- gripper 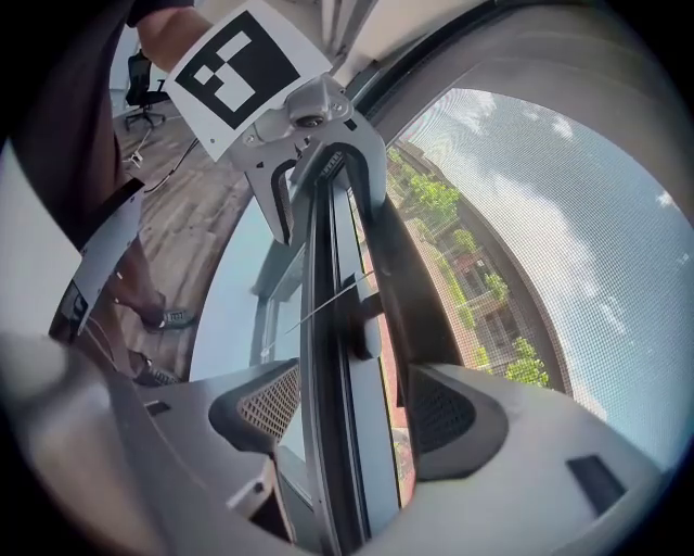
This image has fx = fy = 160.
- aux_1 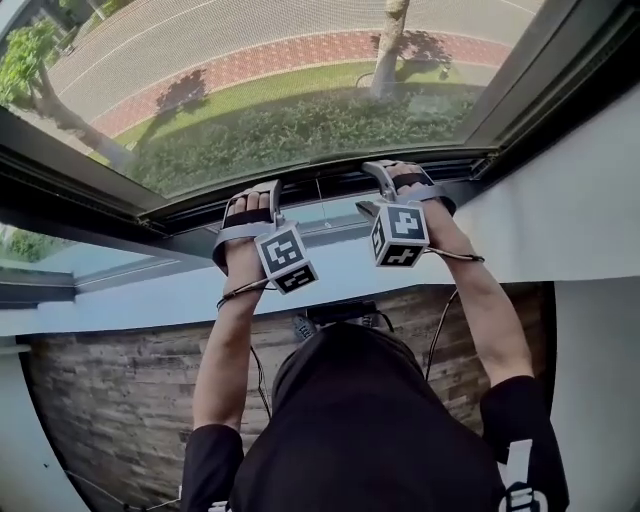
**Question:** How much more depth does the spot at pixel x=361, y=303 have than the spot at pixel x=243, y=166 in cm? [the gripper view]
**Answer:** 9.0 centimetres.

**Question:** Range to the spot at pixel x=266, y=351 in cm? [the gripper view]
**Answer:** 79.7 centimetres.

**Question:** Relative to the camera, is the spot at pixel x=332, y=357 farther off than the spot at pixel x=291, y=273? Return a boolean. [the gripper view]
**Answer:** False

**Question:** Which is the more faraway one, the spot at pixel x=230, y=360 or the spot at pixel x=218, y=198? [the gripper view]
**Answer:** The spot at pixel x=218, y=198.

